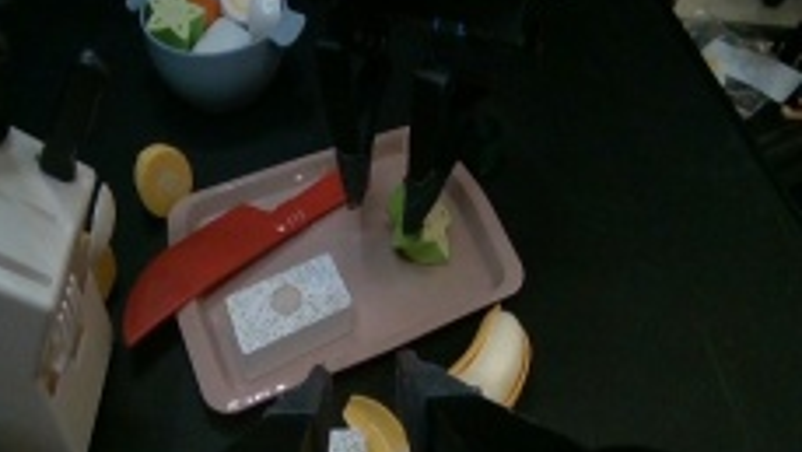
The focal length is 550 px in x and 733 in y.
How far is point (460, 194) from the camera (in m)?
0.445
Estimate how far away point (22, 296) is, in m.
0.233
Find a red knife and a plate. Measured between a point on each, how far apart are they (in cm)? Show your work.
Red knife: at (215, 254), depth ≈ 39.6 cm
Plate: at (397, 303), depth ≈ 39.1 cm
Offset across the image ≈ 13.3 cm
Depth offset = 39.6 − 39.1 = 0.5 cm
Distance = √(offset across the image² + depth offset²) = √(13.3² + 0.5²) = 13.3 cm
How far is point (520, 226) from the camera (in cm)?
44.4
